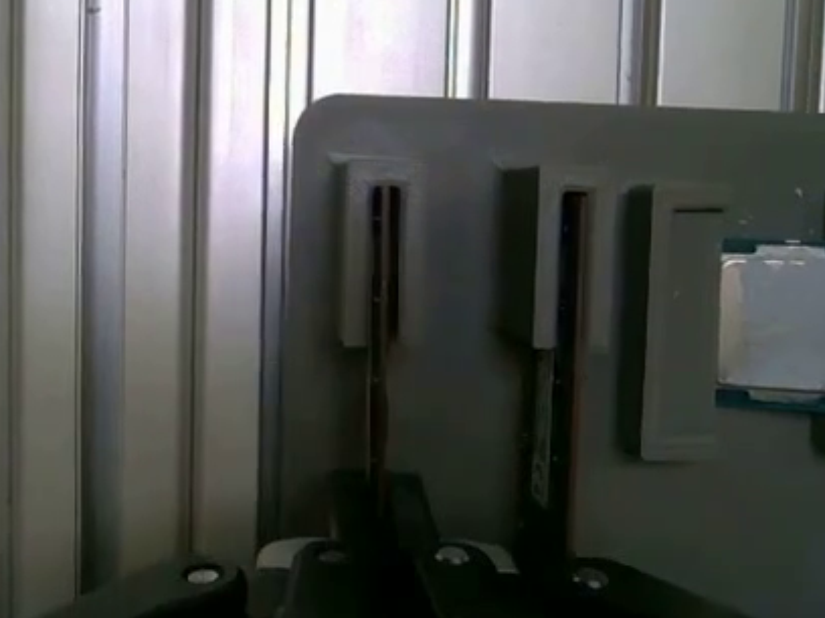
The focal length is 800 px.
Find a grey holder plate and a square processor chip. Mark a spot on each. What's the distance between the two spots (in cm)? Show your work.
Grey holder plate: at (817, 524), depth ≈ 17.7 cm
Square processor chip: at (799, 322), depth ≈ 16.7 cm
Difference across the image ≈ 4.8 cm
Depth difference = 17.7 - 16.7 = 1.0 cm
Distance = √(difference across the image² + depth difference²) = √(4.8² + 1.0²) = 4.9 cm
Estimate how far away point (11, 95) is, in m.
0.168
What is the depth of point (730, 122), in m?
0.172
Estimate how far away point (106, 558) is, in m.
0.174
